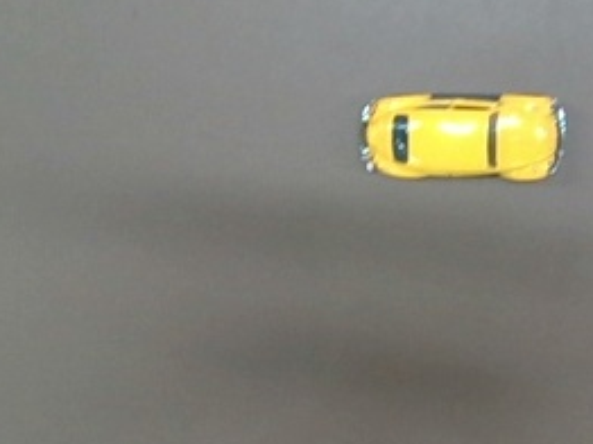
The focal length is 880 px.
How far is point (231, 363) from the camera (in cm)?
49.9
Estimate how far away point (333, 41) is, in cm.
45.8
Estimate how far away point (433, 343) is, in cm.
49.1
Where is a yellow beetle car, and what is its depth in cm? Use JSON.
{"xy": [419, 137], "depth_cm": 44.2}
